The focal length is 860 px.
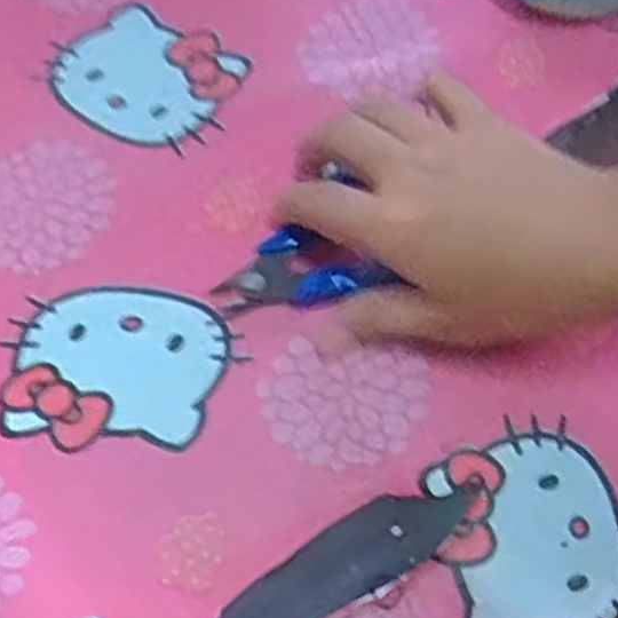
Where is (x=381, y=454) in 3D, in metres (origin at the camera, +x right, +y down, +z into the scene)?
(0.028, 0.057, 0.330)

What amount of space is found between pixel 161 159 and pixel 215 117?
0.108 feet

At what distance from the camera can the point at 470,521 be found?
1.032ft

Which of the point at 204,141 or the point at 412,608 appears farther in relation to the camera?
the point at 204,141

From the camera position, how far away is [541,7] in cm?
41.7

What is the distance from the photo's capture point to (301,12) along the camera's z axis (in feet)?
1.417

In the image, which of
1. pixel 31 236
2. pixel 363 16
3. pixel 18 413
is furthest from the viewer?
pixel 363 16

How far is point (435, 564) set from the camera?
309 mm

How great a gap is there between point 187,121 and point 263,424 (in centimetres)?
15.0

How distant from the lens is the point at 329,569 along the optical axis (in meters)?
0.311

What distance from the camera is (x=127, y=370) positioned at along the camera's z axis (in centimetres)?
34.9

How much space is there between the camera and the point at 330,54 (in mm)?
418

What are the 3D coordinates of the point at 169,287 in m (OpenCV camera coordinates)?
(-0.058, -0.008, 0.365)

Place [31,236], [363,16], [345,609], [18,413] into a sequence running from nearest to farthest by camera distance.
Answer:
[345,609] → [18,413] → [31,236] → [363,16]

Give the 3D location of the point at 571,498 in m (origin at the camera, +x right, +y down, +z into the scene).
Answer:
(0.099, 0.072, 0.319)

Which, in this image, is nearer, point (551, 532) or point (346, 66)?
point (551, 532)

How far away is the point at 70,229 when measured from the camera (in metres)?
0.380

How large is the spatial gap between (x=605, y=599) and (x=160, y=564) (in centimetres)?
16.2

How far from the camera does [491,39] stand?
42.4cm

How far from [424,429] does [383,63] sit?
183 mm

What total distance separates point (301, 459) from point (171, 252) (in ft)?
0.356

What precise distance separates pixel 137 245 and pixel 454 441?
15.8 cm

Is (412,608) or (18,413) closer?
(412,608)
